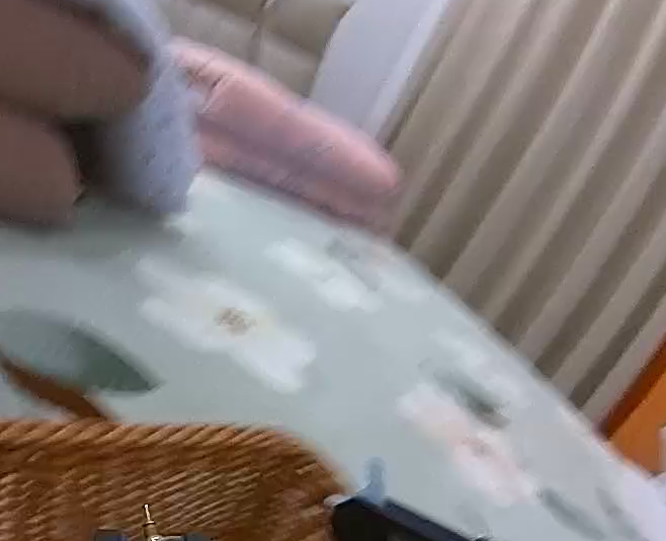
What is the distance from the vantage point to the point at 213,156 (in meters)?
1.267

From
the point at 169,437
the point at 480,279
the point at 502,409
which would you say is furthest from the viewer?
the point at 480,279

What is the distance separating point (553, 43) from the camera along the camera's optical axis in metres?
1.957

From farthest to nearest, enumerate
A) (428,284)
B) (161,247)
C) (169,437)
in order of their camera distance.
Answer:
(428,284) → (161,247) → (169,437)

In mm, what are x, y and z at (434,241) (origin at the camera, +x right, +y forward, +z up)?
(358, 2174, 106)

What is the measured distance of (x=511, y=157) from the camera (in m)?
2.044

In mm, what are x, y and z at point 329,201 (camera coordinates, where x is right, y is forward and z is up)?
(-5, 1516, 167)

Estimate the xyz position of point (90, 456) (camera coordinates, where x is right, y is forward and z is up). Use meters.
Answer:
(-0.094, 0.224, -0.073)

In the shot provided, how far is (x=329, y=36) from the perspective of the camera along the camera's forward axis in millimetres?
2028

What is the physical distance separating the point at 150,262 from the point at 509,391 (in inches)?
26.21

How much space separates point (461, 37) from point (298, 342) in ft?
6.413

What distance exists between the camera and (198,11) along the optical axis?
1685 mm

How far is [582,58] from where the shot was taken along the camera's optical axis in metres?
1.874

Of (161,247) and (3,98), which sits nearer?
(3,98)

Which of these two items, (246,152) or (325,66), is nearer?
(246,152)

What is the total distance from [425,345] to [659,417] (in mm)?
1040

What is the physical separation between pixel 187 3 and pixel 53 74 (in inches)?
50.86

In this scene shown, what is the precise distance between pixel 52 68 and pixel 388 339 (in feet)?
1.794

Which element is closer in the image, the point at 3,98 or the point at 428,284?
the point at 3,98

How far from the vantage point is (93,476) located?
22.6 centimetres

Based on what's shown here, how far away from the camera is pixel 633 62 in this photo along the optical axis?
1.808 meters

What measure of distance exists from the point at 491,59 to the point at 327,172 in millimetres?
1040

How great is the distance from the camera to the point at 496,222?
2.018 m
